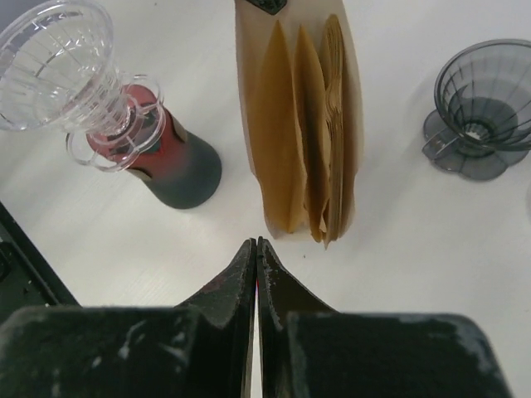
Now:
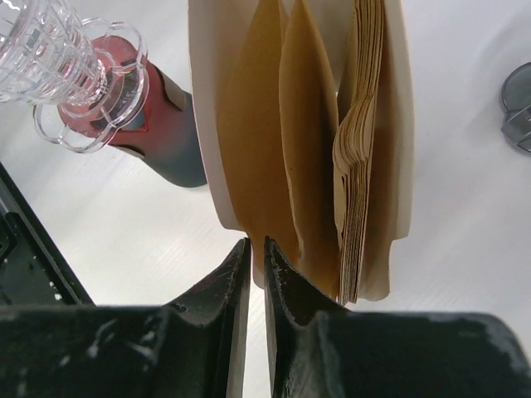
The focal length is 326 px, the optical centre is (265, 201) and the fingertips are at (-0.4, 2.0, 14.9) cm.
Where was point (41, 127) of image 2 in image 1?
[72, 152]
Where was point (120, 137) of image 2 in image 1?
[139, 160]
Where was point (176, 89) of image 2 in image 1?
[180, 126]
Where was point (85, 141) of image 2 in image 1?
[109, 163]
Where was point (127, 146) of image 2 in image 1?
[140, 169]
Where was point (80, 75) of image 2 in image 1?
[117, 111]
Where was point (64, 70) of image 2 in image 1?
[110, 107]
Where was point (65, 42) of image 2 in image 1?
[115, 89]
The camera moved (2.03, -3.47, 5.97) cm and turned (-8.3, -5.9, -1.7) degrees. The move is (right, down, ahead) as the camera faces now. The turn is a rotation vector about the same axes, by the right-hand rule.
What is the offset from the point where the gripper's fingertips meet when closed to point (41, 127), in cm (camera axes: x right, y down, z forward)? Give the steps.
In image 1: (72, 152)
Lens distortion: small
Without the rotation = (72, 152) rotated by (8.3, 5.9, 1.7) degrees = (112, 101)
Parallax in x = 112 - 41 = 71 px
Pixels from centre = 112 - 265 = -153 px
Depth = (focal length * move right - pixels from centre * move ahead) / parallax = (326 * 2.03 - (-153) * 5.97) / 71 = (661.78 - (-913.41)) / 71 = 1575.19 / 71 = 22.2 cm
Right of the camera: about -15.5 cm
Down from the camera: about -5.2 cm
Offset = (right, down, depth) - fingertips = (-15.5, -5.2, 22.2) - (-0.4, 2.0, 14.9) = (-15.1, -7.2, 7.3) cm
Between the fingers? no
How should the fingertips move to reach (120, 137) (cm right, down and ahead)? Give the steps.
In image 1: (139, 160)
Lens distortion: small
Without the rotation = (139, 160) rotated by (8.3, 5.9, 1.7) degrees = (175, 110)
Parallax in x = 175 - 120 = 55 px
Pixels from centre = 175 - 265 = -90 px
Depth = (focal length * move right - pixels from centre * move ahead) / parallax = (326 * 2.03 - (-90) * 5.97) / 55 = (661.78 - (-537.3)) / 55 = 1199.08 / 55 = 21.8 cm
Right of the camera: about -9.8 cm
Down from the camera: about -4.4 cm
Offset = (right, down, depth) - fingertips = (-9.8, -4.4, 21.8) - (-0.4, 2.0, 14.9) = (-9.4, -6.4, 6.9) cm
Between the fingers? no
